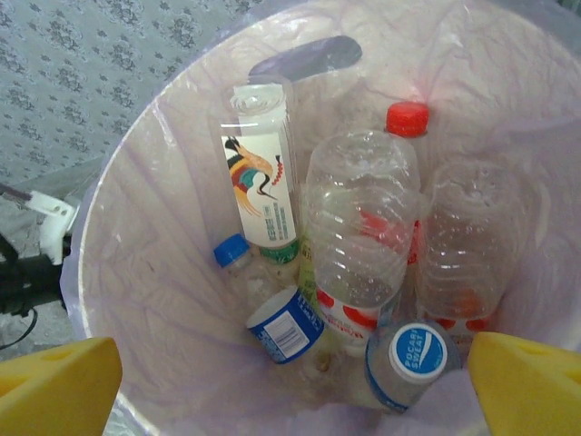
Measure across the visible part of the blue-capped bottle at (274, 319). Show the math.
Physical size: about 5.5 cm
Edges: (252, 335), (304, 298)
Apparent size = sqrt((304 - 252)^2 + (335 - 298)^2) = 64 px
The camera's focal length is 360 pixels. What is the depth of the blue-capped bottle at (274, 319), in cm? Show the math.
Distance from the camera = focal length * physical size / apparent size = 360 * 5.5 / 64 = 30.9 cm
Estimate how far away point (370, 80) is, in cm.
27.1
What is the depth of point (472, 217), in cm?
22.1
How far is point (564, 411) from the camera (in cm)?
6.2
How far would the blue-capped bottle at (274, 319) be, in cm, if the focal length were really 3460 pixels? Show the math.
Distance from the camera = focal length * physical size / apparent size = 3460 * 5.5 / 64 = 297.3 cm
